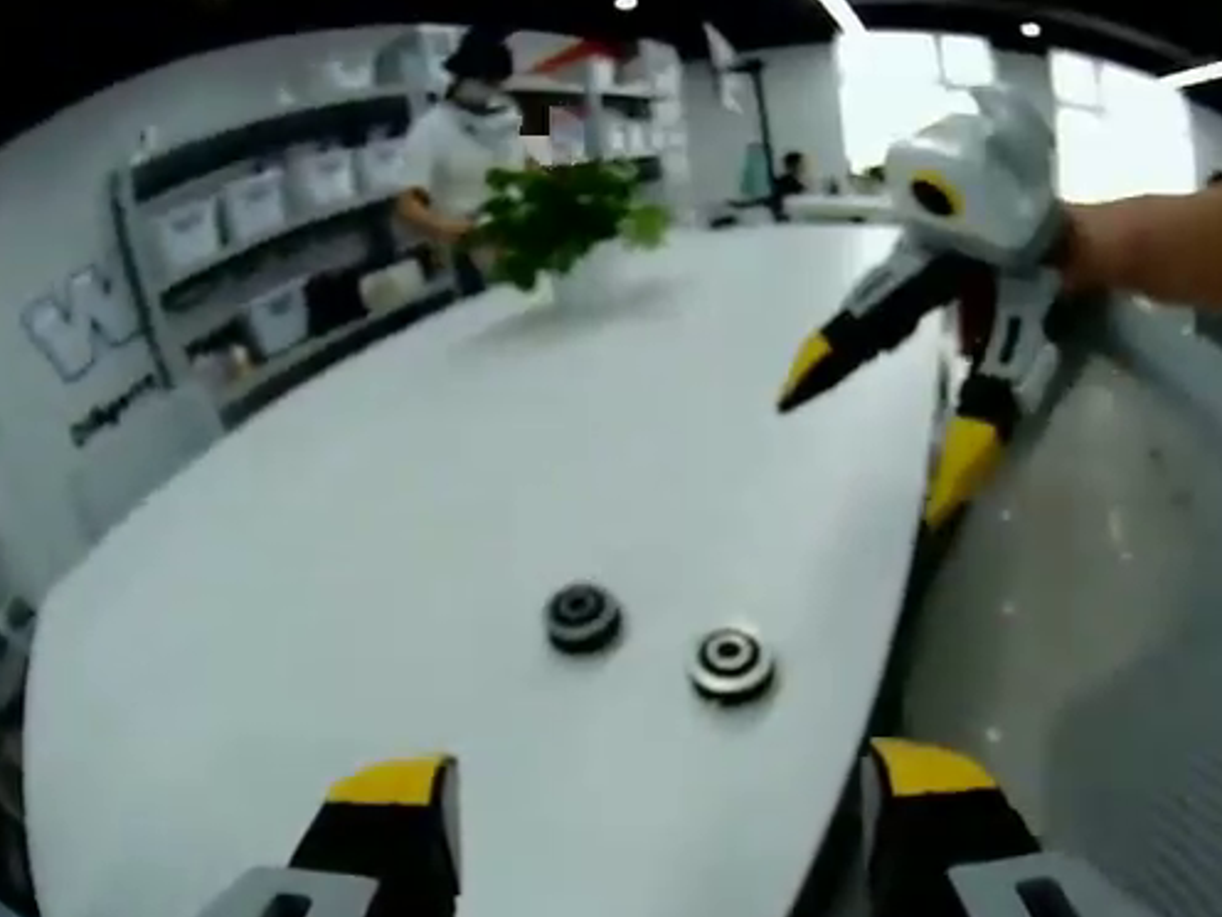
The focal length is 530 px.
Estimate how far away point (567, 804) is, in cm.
20.9
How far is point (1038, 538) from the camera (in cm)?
22.4
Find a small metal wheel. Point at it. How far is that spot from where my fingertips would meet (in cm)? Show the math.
Where the fingertips would meet: at (664, 762), depth ≈ 11.6 cm
Small metal wheel: at (732, 666), depth ≈ 23.9 cm
Ahead = object depth − fingertip depth = 23.9 − 11.6 = 12.3 cm
Right of the fingertips ≈ 3.6 cm
Down from the fingertips ≈ 1.2 cm
Straight-line distance = √(ahead² + right² + down²) = √(12.3² + 3.6² + 1.2²) = 12.9 cm
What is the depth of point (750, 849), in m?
0.180
